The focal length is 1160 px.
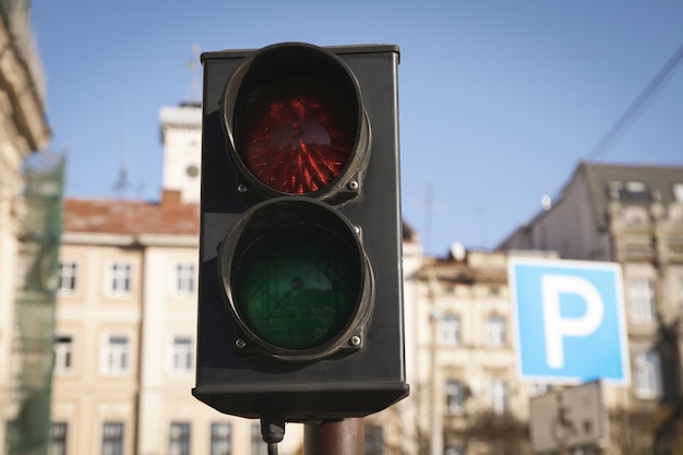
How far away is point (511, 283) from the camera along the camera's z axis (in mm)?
8898

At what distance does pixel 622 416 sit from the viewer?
43344 millimetres

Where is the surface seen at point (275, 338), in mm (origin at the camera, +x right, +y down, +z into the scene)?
(-141, 238, 2488)

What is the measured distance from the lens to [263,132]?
2688 mm

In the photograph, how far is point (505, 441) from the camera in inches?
1732

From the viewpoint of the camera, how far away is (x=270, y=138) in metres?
2.68

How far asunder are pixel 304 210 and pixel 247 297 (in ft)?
0.75

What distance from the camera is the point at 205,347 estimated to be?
8.14 ft

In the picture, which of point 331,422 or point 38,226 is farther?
point 38,226

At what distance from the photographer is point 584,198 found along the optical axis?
169 feet

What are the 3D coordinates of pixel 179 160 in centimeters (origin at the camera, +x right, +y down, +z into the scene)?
(-743, -305, 5328)

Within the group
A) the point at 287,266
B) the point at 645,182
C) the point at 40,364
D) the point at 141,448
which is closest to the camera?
the point at 287,266

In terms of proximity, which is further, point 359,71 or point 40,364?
point 40,364

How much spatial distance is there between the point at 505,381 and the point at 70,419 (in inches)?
674

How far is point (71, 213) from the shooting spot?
157 ft

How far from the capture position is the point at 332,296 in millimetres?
2514

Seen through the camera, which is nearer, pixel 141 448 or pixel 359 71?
pixel 359 71

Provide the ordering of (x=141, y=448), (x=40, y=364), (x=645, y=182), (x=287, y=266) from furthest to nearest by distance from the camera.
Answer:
(x=645, y=182) > (x=141, y=448) > (x=40, y=364) > (x=287, y=266)

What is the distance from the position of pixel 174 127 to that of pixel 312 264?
53164 mm

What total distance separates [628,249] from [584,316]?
135ft

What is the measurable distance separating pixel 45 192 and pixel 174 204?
19.5m

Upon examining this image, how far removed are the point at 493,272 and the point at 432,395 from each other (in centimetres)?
1007

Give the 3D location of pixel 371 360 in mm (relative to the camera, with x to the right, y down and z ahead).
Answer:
(63, 279, 2432)
